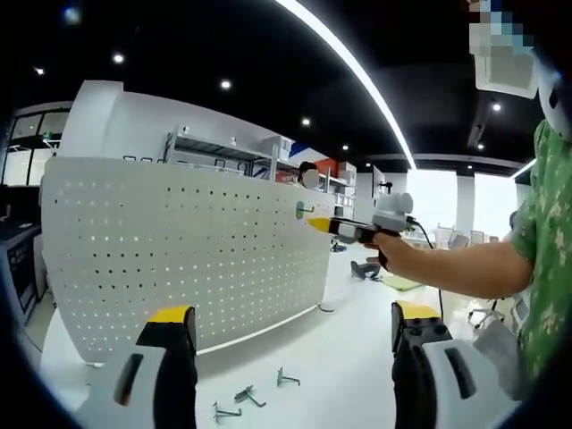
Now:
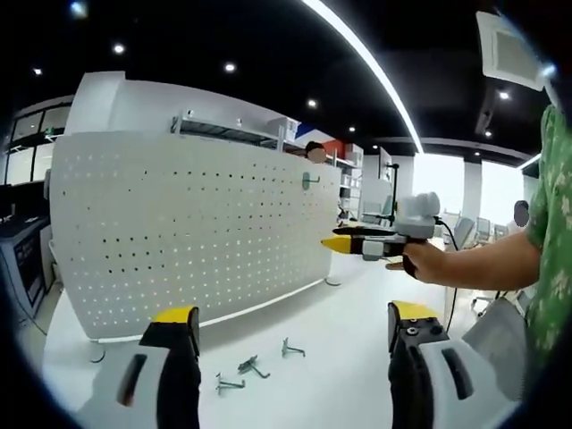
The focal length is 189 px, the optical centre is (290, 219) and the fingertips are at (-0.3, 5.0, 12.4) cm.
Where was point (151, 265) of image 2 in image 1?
[142, 283]
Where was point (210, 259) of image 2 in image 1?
[203, 279]
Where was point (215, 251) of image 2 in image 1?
[208, 271]
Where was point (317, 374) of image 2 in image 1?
[313, 402]
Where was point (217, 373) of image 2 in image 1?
[214, 402]
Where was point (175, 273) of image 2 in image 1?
[167, 292]
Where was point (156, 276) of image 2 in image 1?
[148, 294]
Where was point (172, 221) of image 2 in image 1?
[163, 242]
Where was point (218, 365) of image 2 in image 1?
[214, 394]
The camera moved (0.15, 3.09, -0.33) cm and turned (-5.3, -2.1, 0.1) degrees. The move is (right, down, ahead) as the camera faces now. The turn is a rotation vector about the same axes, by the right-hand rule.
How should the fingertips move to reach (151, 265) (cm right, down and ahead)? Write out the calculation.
In image 1: (142, 283)
Lens distortion: too large to triangulate
Depth by eye ≈ 24.4 cm
Right of the camera ≈ -23.0 cm
Down from the camera ≈ 7.7 cm
Offset = (right, down, depth) − fingertips = (-23.0, 7.7, 24.4) − (-0.3, 5.0, 12.4) = (-22.7, 2.7, 12.0) cm
Between the fingers? no
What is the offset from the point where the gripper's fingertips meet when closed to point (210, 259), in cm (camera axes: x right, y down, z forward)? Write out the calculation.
In image 1: (203, 279)
Lens distortion: too large to triangulate
Depth by eye ≈ 32.4 cm
Right of the camera ≈ -14.9 cm
Down from the camera ≈ 7.5 cm
Offset = (right, down, depth) − fingertips = (-14.9, 7.5, 32.4) − (-0.3, 5.0, 12.4) = (-14.6, 2.5, 20.0) cm
Between the fingers? no
